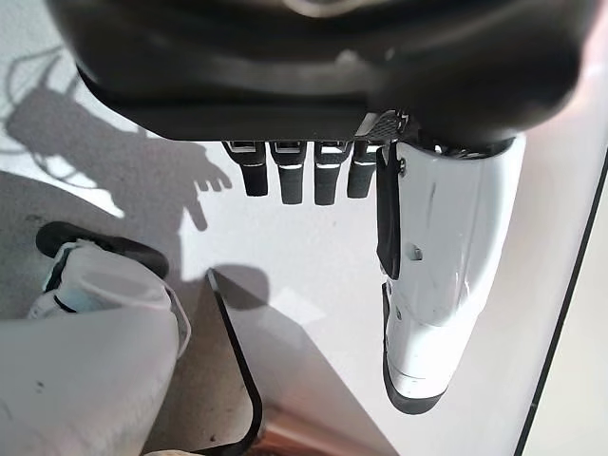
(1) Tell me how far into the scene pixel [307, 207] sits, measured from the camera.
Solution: 67.5 centimeters
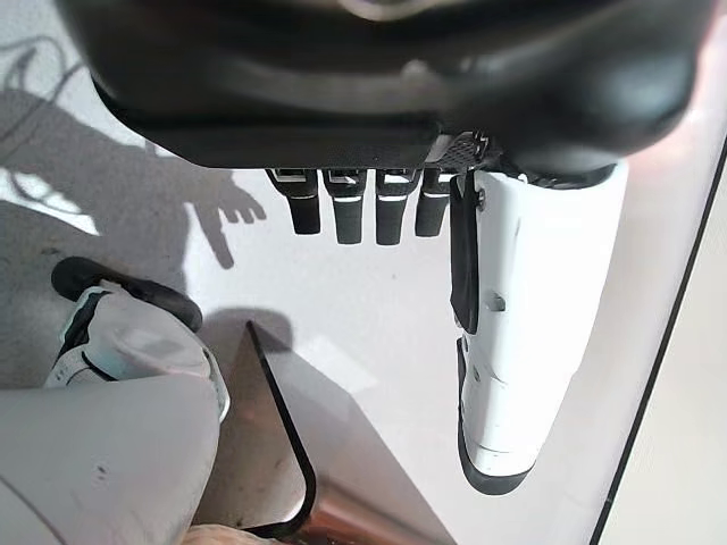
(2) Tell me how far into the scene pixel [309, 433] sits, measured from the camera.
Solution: 37.1 centimeters
